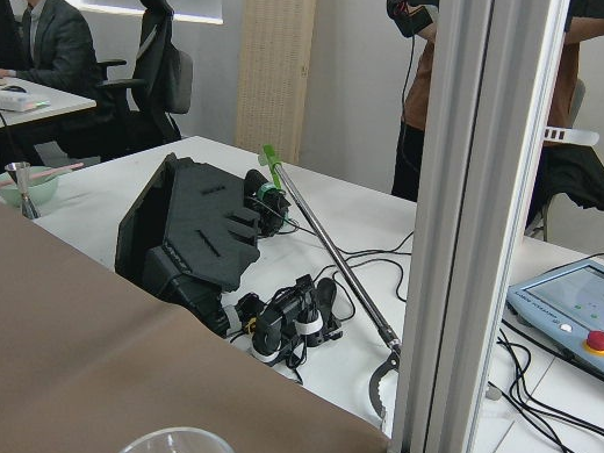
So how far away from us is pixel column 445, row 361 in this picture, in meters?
Approximately 0.388 meters
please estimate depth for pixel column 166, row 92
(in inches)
Approximately 107.8 inches
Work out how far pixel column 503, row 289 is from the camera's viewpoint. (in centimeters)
Approximately 35.5 centimeters
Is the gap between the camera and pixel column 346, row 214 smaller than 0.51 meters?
Nope
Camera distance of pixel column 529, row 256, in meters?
Approximately 1.019 meters
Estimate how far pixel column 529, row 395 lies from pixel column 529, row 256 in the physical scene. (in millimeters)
Approximately 391 millimeters
